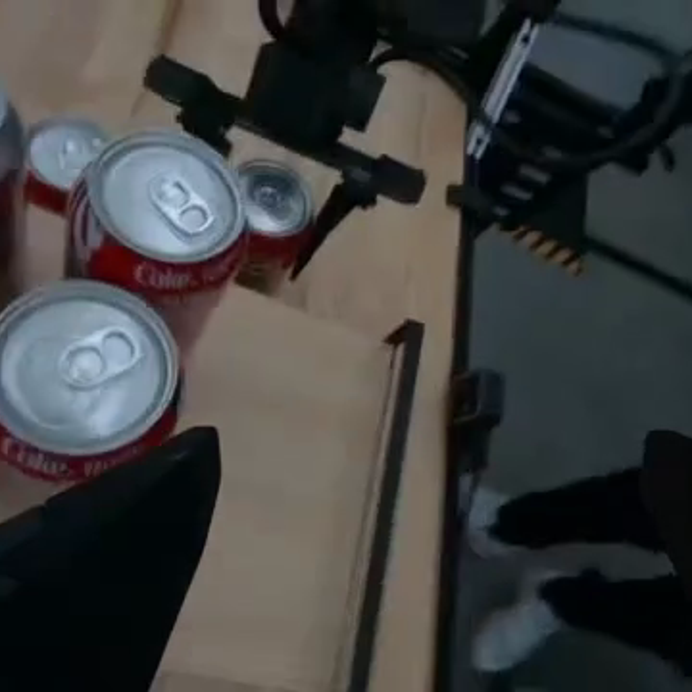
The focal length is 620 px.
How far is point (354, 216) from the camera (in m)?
0.60
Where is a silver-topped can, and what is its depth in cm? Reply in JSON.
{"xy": [72, 396], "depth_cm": 18.1}
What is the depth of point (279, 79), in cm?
35.7
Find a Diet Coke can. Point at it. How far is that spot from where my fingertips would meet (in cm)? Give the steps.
Where the fingertips would meet: at (438, 460), depth ~ 11.0 cm
Diet Coke can: at (156, 214), depth ~ 21.3 cm
Forward = object depth - fingertip depth = 21.3 - 11.0 = 10.3 cm
Right of the fingertips ~ -8.7 cm
Down from the fingertips ~ -6.6 cm
Straight-line distance = sqrt(forward**2 + right**2 + down**2) = sqrt(10.3**2 + (-8.7)**2 + (-6.6)**2) = 15.0 cm
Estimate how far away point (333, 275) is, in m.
0.57
